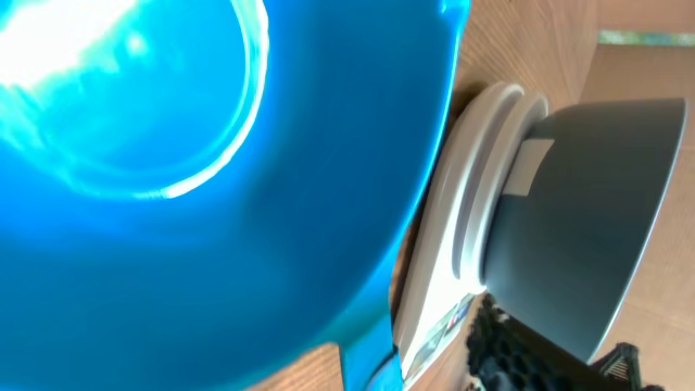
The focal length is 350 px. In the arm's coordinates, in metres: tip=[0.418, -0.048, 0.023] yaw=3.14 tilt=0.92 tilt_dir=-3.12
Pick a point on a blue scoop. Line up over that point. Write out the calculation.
Blue scoop: pixel (223, 124)
Going straight down, the gripper lands at: (258, 270)
Gap right in the picture ≈ -0.006 m
Gap up in the picture ≈ 0.049 m
Picture right, in the arm's axes = (cos(yaw), sin(yaw)) = (cos(3.14), sin(3.14)) = (-1.000, 0.002)
Picture up, in the arm's axes = (-sin(yaw), cos(yaw)) = (-0.002, -1.000)
Move = gap right * picture right + gap up * picture up = -0.006 * (-1.000, 0.002) + 0.049 * (-0.002, -1.000) = (0.006, -0.049) m
New position = tip + move = (0.418, -0.048) + (0.006, -0.049) = (0.424, -0.097) m
Distance to move = sqrt(0.006^2 + (-0.049)^2) = 0.049 m
Lined up to begin with (within 0.02 m)? 0.049 >= 0.02, so no
